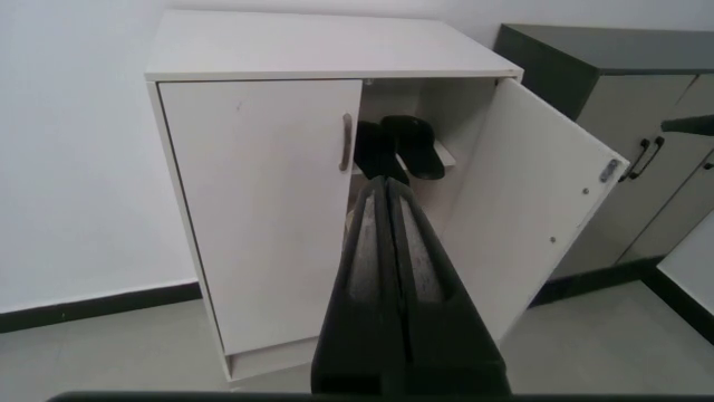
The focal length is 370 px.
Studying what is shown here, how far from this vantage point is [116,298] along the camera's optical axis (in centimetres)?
91.4

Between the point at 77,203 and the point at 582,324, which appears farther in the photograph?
the point at 582,324

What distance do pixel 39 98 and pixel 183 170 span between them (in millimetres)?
377

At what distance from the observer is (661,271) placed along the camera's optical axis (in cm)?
122.5

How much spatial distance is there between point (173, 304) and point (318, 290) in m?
0.502

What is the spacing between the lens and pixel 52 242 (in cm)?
77.7

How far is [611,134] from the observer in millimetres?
677

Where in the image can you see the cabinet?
[268,190]

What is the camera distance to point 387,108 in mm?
803

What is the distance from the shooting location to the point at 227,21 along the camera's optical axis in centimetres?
53.9

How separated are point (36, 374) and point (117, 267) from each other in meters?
0.288

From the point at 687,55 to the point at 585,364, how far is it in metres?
0.800

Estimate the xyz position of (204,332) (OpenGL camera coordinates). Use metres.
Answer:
(-0.385, -0.323, -0.932)

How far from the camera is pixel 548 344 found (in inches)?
41.19

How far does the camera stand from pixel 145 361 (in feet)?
2.869

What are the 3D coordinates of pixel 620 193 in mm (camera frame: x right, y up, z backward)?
(597, 25, -826)

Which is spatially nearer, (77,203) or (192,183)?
(192,183)

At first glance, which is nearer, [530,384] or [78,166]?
[78,166]
